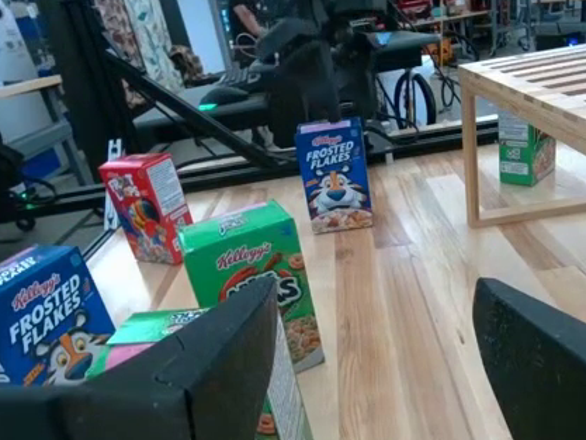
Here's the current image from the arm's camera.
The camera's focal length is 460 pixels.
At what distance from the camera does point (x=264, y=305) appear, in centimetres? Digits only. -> 9
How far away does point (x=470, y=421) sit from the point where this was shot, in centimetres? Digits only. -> 27
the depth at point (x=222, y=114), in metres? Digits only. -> 1.21
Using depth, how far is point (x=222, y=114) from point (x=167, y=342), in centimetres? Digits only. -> 118
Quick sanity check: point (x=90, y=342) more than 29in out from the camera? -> no
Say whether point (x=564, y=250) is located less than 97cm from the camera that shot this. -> yes
